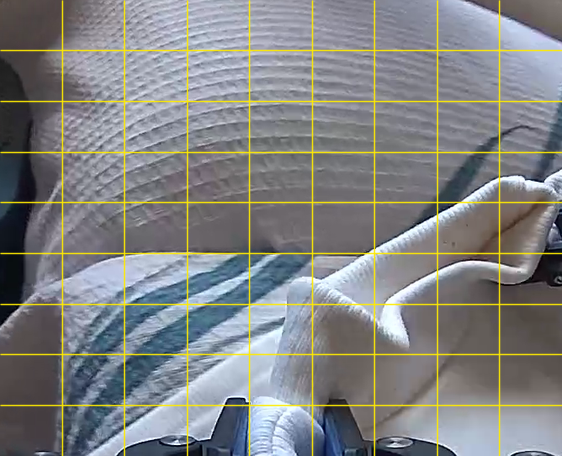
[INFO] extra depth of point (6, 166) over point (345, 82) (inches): 4.8
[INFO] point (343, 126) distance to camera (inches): 14.9
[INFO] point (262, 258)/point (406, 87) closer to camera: point (262, 258)
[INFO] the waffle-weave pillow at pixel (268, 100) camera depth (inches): 14.5
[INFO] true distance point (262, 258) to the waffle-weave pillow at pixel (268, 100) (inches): 3.8
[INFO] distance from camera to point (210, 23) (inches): 15.9
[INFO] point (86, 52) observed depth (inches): 17.0
